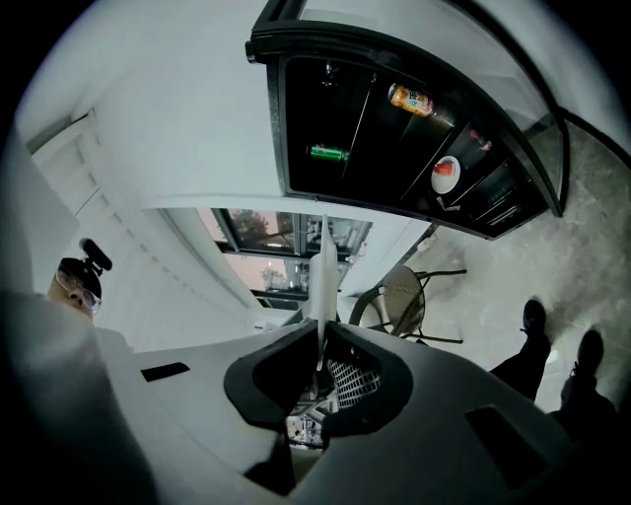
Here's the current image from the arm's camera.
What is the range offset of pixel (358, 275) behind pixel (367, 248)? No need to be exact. approximately 0.3m
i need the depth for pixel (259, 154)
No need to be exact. approximately 0.6m
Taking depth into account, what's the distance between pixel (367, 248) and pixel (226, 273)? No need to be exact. approximately 2.2m
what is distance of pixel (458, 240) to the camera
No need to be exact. approximately 0.8m
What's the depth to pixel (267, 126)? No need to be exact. approximately 0.5m
